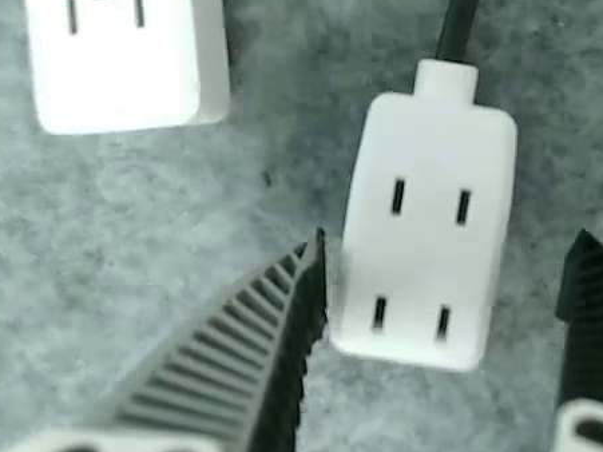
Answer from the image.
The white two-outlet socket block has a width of 2.9 centimetres.
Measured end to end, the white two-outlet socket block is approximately 5.6 centimetres.
